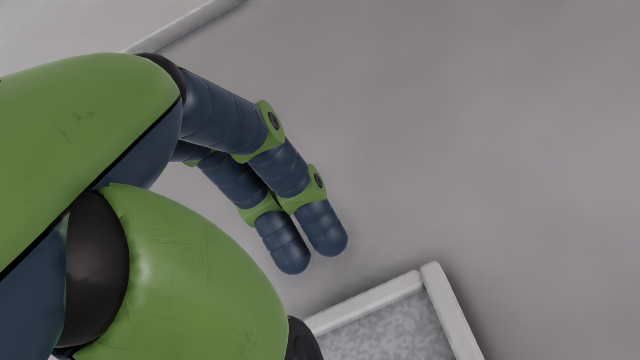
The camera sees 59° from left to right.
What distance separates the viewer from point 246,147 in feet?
0.559

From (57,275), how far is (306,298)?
0.581ft

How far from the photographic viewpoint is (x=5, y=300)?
6.1 centimetres

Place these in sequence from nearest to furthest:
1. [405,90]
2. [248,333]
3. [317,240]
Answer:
[248,333], [317,240], [405,90]

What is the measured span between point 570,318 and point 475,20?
0.531ft

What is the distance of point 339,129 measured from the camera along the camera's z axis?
0.288m

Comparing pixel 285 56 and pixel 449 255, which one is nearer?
pixel 449 255

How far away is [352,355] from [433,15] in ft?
0.618

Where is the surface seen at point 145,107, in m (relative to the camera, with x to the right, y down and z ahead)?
(-0.031, -0.013, 0.102)

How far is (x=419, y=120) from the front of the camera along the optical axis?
0.270m

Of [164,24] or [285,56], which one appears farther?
[164,24]

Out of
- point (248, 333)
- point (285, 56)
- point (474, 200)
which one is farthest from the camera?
point (285, 56)

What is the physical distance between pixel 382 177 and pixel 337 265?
0.046 metres

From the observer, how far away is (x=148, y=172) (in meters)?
0.101

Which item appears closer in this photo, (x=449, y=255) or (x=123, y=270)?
(x=123, y=270)

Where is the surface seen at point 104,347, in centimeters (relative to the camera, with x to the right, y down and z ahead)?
(-3.0, 2.3, 8.0)

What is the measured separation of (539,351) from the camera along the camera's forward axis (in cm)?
19.2

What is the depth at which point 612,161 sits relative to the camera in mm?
219

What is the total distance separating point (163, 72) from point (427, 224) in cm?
14.7

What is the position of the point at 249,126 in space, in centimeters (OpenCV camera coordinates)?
(-2.0, -1.5, 16.4)

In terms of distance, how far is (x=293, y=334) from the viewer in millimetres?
119

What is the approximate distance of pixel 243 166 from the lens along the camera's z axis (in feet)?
0.660

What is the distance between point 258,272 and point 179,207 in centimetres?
2.0
